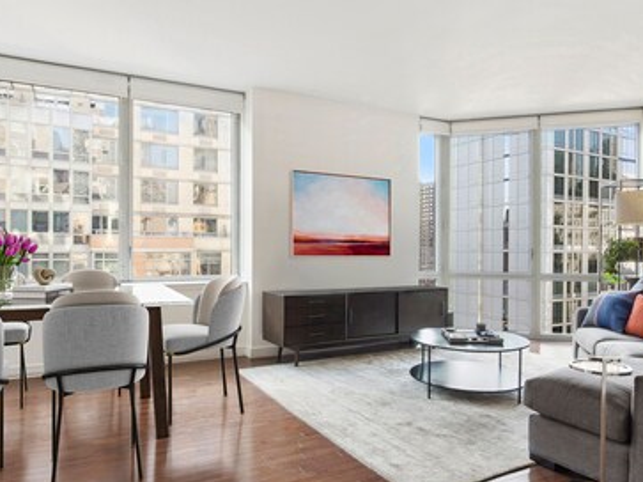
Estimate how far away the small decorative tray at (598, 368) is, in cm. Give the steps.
Edges: (570, 365), (633, 368)
True size ≈ 27.7 cm
Size in the image = sqrt((633 - 570)^2 + (368 - 365)^2) = 63 px
Focal length ≈ 490 px
Depth = focal length * true size / size in the image = 490 * 27.7 / 63 = 215.4 cm
